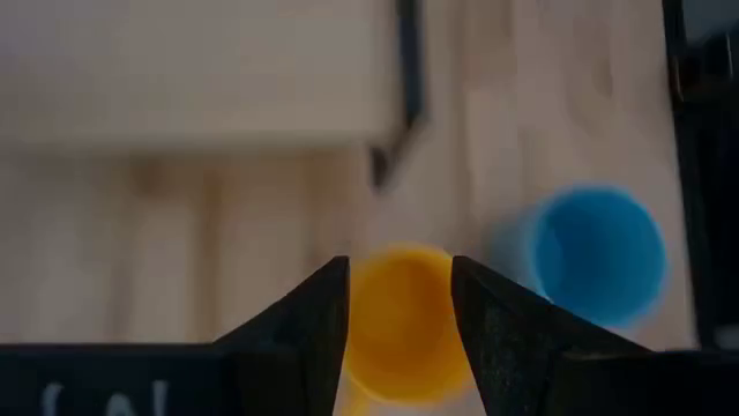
(1) Would the blue mug remain out ahead of the end effector after it moves 40 cm forward?
Solution: Nope
(2) Does the blue mug appear on the left or right relative to the tool tip?
Solution: right
